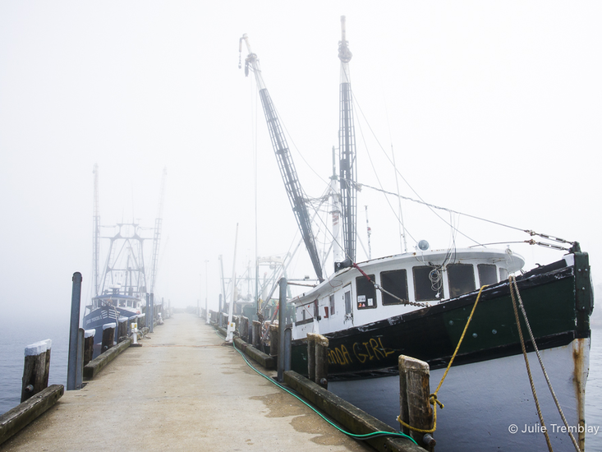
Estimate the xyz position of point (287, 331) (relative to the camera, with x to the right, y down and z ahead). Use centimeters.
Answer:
(-30, 232, 935)

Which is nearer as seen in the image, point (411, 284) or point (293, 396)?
point (293, 396)

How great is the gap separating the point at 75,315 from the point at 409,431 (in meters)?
6.32

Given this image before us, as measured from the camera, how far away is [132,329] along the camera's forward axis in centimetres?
1814

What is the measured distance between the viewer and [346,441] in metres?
5.42

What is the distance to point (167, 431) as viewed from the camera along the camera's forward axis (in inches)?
222

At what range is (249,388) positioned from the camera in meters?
8.88

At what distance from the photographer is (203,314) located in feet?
170

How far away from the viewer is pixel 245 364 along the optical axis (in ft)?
41.4

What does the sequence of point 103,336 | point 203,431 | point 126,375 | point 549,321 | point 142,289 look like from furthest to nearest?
1. point 142,289
2. point 103,336
3. point 126,375
4. point 549,321
5. point 203,431

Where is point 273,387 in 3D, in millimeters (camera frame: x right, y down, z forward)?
(-600, 3427, 9002)

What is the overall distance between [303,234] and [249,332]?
6648 millimetres

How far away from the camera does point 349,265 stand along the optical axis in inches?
442

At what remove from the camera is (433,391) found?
8175 millimetres

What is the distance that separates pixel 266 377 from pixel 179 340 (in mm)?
11791

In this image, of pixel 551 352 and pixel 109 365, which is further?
pixel 109 365

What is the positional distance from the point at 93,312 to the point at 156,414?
3716 cm

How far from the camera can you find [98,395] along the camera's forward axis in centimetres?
783

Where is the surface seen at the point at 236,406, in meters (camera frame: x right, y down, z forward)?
(-1.11, 3.08, 7.20)

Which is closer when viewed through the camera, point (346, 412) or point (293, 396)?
point (346, 412)

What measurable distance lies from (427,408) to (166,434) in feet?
11.0

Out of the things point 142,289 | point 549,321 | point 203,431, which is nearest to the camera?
point 203,431

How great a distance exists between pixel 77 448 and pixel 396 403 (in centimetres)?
638
